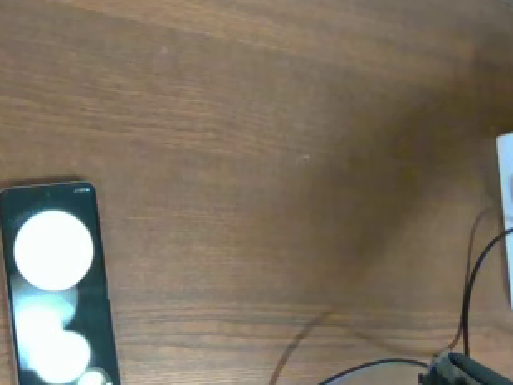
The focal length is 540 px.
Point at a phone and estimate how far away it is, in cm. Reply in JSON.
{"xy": [47, 211], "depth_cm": 39.0}
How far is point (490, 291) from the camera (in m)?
0.591
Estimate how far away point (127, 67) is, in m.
0.445
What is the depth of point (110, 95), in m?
0.435
